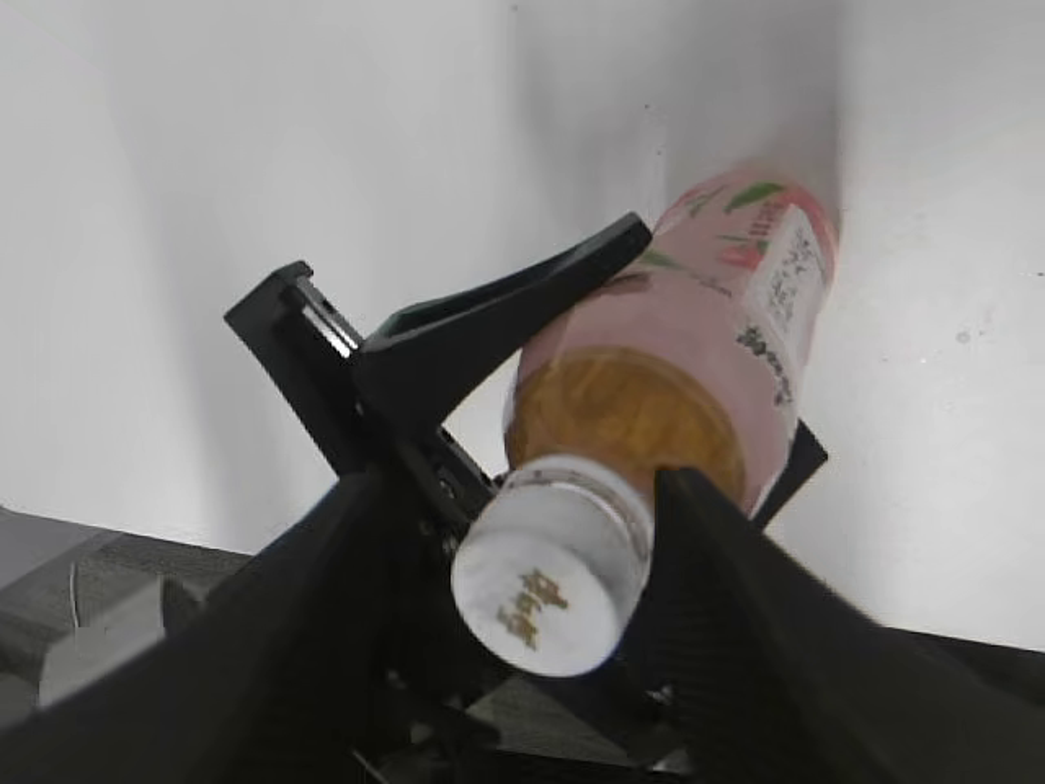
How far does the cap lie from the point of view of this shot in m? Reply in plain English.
Roughly 0.131 meters.
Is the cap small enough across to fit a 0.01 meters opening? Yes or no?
No.
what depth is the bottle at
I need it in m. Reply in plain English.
It's about 0.162 meters away.
